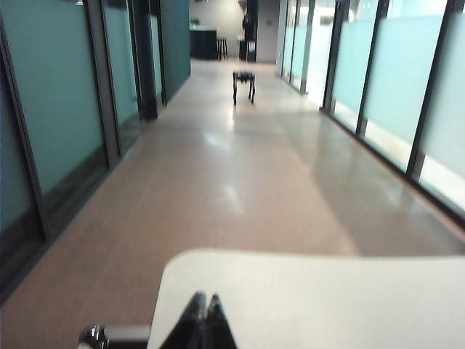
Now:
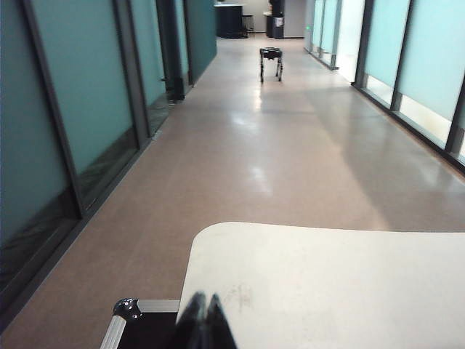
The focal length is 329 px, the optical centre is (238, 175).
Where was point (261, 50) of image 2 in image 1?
[234, 74]
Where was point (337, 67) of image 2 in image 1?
[306, 92]
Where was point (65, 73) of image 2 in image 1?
[35, 90]
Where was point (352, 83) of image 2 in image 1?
[320, 108]
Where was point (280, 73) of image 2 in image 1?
[252, 96]
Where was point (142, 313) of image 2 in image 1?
[109, 339]
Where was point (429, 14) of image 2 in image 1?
[390, 46]
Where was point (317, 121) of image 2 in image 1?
[287, 143]
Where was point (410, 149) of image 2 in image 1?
[375, 171]
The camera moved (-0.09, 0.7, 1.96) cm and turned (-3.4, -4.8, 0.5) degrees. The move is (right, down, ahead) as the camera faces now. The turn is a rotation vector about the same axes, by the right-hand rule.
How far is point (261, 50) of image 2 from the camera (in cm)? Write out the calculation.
Same point in image 1: (234, 74)
Lens distortion: small
With the camera's turn undone = (234, 74) rotated by (3.4, 4.8, -0.5) degrees = (261, 52)
Shift in y = 52 - 50 = 2 px, too small to triangulate
Estimated depth ≈ 567.3 cm
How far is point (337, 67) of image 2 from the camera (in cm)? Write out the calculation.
Same point in image 1: (306, 92)
Lens distortion: small
With the camera's turn undone = (306, 92) rotated by (3.4, 4.8, -0.5) degrees = (336, 68)
Shift in x = 336 - 337 = -1 px, too small to triangulate
Estimated depth ≈ 575.1 cm
